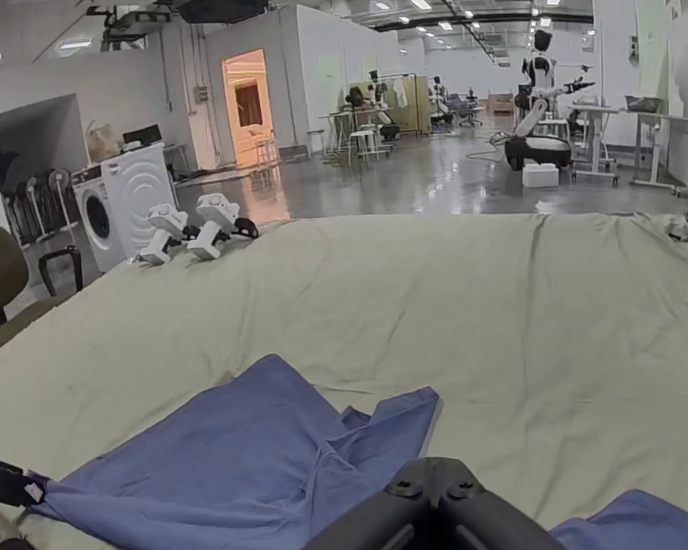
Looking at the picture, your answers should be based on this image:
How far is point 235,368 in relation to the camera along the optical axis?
0.59 meters

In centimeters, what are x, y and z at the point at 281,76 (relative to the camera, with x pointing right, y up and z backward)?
(-134.6, 377.7, -697.3)

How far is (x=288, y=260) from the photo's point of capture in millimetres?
982

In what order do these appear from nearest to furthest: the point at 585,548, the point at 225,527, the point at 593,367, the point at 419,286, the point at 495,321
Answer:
the point at 585,548, the point at 225,527, the point at 593,367, the point at 495,321, the point at 419,286

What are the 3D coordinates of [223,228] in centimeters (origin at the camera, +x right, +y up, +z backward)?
(-38.0, 14.6, -121.0)

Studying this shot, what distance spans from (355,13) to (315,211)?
578.1 cm

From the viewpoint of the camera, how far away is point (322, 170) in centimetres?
569.9

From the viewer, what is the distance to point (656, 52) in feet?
8.33

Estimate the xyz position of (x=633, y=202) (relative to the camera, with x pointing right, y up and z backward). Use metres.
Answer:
(2.292, 0.639, -2.544)

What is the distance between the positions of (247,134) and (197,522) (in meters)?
8.18

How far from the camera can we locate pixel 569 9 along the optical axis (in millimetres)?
5388

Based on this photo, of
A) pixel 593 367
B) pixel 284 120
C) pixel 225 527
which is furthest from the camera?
pixel 284 120

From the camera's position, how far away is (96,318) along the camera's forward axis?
0.90 metres

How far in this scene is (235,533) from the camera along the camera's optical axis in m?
0.32

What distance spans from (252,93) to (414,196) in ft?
17.91

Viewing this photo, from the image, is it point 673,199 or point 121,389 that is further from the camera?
point 673,199

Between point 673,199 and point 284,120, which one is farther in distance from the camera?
point 284,120

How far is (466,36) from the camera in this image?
6.36m

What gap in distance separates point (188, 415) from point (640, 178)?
14.239 feet

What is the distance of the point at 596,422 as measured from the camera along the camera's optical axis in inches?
13.75

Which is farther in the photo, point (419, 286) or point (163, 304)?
point (163, 304)

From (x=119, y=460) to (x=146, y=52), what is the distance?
28.418 feet

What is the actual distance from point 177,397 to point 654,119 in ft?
13.99
